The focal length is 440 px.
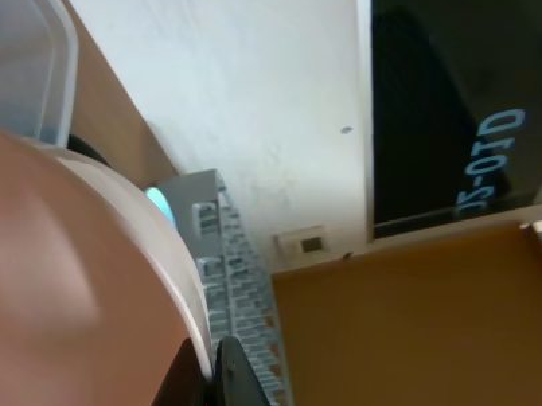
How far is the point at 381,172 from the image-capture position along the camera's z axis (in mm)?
979

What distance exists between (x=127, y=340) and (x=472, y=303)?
1.236 m

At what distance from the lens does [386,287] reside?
1247 millimetres

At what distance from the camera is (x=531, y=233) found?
4.248 ft

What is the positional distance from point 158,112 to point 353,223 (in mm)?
615

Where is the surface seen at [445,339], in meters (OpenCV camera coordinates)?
(0.434, 0.344, 1.157)

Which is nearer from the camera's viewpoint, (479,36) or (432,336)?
(479,36)

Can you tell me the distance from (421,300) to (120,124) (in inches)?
37.00

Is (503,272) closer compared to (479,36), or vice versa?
(479,36)

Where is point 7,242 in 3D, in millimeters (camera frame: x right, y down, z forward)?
(-73, 11, 112)

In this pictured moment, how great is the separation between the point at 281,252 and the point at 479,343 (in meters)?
0.532

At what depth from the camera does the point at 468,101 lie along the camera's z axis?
0.849 metres

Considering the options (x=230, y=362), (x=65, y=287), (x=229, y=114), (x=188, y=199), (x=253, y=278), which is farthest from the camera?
(x=253, y=278)

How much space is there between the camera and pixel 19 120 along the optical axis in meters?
0.253

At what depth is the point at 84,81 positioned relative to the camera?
0.524 m

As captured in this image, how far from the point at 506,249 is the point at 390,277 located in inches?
12.54

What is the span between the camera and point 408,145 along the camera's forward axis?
922 mm

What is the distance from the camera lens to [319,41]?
0.664 meters

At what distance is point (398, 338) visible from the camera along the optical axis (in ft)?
3.831

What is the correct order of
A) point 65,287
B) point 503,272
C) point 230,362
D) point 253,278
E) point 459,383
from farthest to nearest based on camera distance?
1. point 503,272
2. point 459,383
3. point 253,278
4. point 65,287
5. point 230,362

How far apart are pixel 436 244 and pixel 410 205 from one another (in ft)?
0.817

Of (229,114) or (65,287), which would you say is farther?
(229,114)

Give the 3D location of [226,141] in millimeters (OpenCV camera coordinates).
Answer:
(-84, -113, 805)
